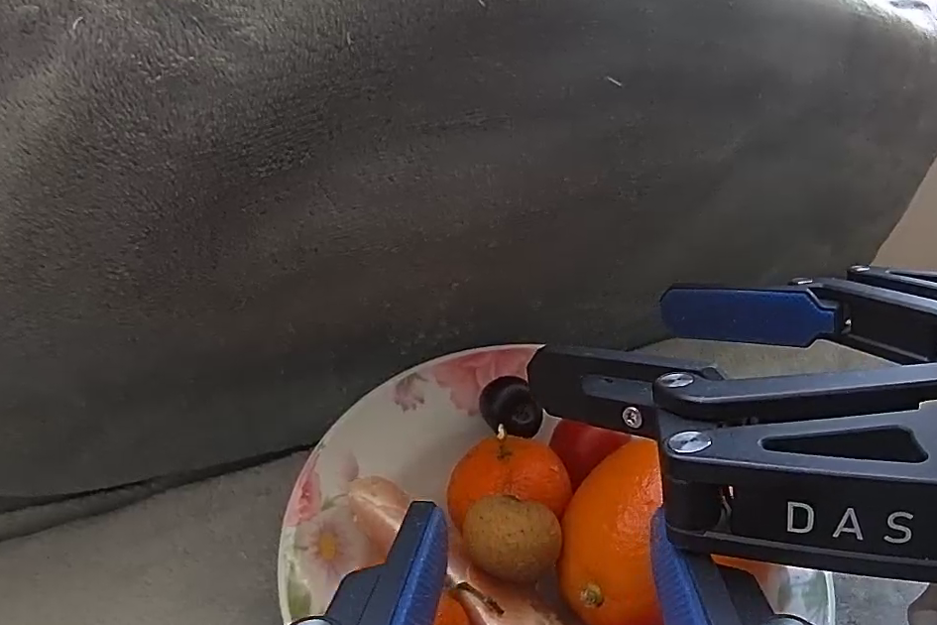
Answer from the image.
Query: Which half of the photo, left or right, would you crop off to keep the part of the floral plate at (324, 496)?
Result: Right
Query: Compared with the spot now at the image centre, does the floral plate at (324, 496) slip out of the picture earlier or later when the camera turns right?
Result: Earlier
